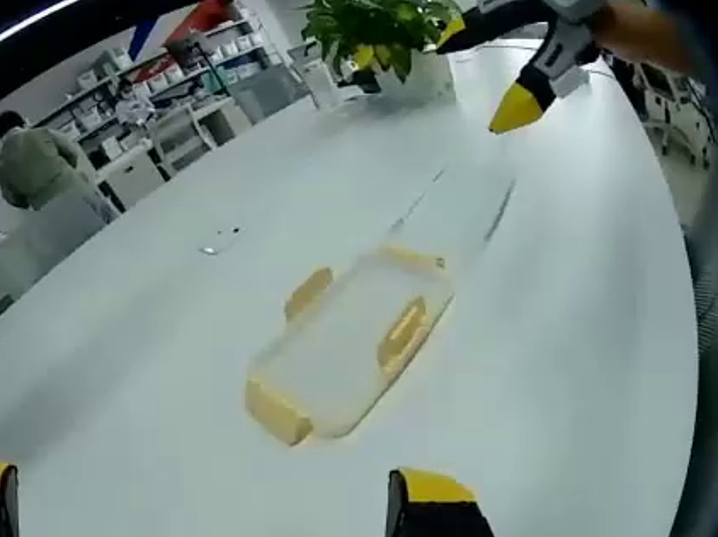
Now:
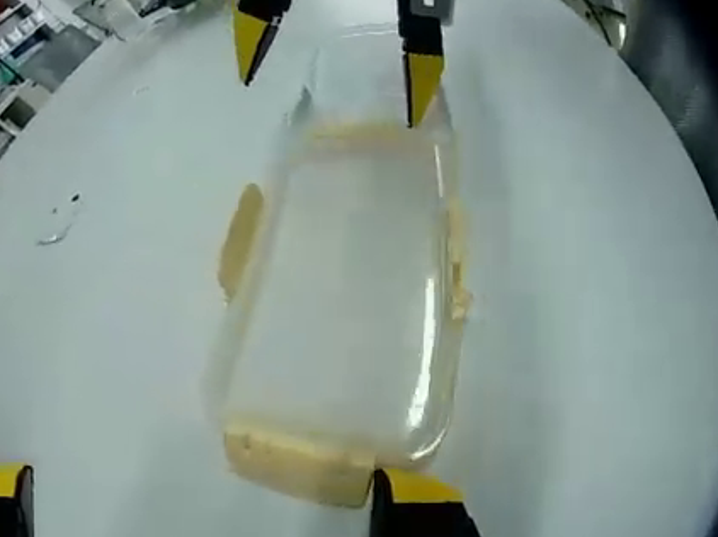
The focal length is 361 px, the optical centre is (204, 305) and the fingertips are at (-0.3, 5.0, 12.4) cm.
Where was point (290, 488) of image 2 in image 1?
[268, 425]
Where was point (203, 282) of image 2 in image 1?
[282, 309]
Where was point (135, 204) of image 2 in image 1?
[271, 251]
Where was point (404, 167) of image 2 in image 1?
[421, 288]
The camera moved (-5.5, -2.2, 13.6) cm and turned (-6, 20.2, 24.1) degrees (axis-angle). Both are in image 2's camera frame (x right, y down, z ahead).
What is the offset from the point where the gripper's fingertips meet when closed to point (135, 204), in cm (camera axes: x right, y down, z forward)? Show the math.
Match in image 1: (271, 251)
Lens distortion: too large to triangulate
Depth by eye: about 29.2 cm
Right of the camera: about -5.8 cm
Down from the camera: about -8.5 cm
Offset = (right, down, depth) - fingertips = (-5.8, -8.5, 29.2) - (-0.3, 5.0, 12.4) = (-5.5, -13.5, 16.8) cm
If I closed now, would that point be between the fingertips? no
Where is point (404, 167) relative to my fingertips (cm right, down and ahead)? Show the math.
Match in image 1: (421, 288)
Lens distortion: significant, but it mostly cancels in the depth
With the camera's turn undone = (421, 288) rotated by (6, -20.2, -24.1) degrees = (249, 201)
Shift in x = 249 - 404 = -155 px
Pixels from centre = 249 - 204 = 45 px
Depth = (focal length * move right - pixels from centre * move ahead) / shift = (361 * (-5.5) - 45 * 13.6) / (-155) = (-1985.5 - 612) / (-155) = -2597.5 / (-155) = 16.8 cm
Right of the camera: about 11.2 cm
Down from the camera: about -7.7 cm
Offset = (right, down, depth) - fingertips = (11.2, -7.7, 16.8) - (-0.3, 5.0, 12.4) = (11.5, -12.7, 4.4) cm
If I closed now, would that point be between the fingertips? no
